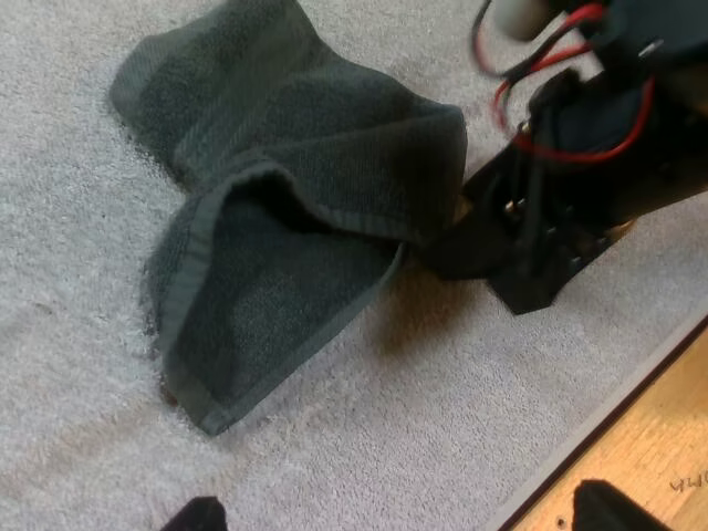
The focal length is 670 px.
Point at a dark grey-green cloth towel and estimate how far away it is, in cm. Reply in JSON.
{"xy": [315, 168], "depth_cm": 34.6}
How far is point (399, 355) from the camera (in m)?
0.346
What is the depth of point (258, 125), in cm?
35.3
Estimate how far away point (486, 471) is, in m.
0.338
